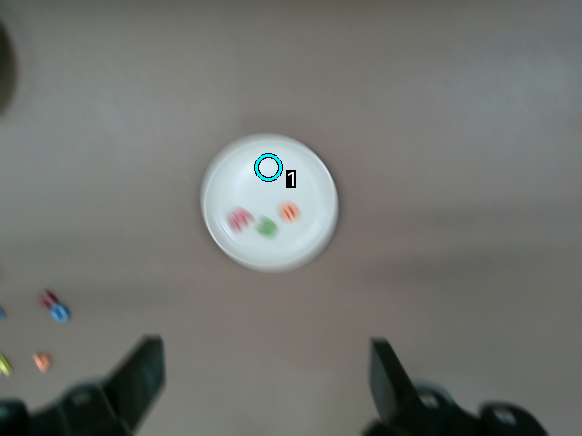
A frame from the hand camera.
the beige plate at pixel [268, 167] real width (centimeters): 19.9
